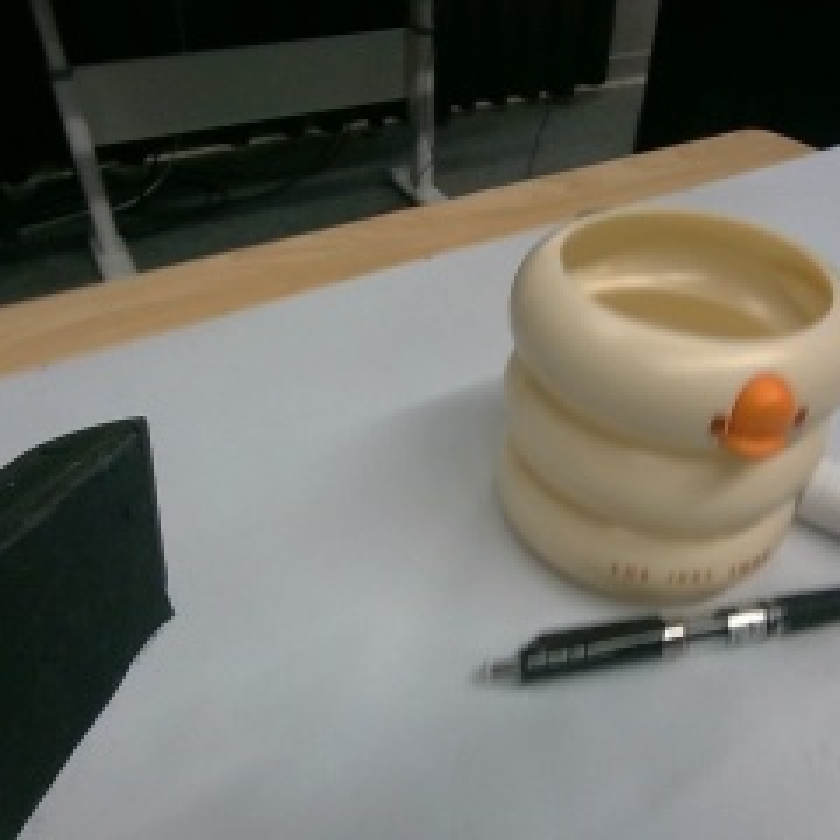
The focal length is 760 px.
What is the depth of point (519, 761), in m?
0.207
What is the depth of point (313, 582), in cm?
25.0
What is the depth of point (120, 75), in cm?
146.3
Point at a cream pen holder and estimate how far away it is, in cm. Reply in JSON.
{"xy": [687, 362], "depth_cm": 18.9}
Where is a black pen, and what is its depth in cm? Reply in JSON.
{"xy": [635, 638], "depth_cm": 22.8}
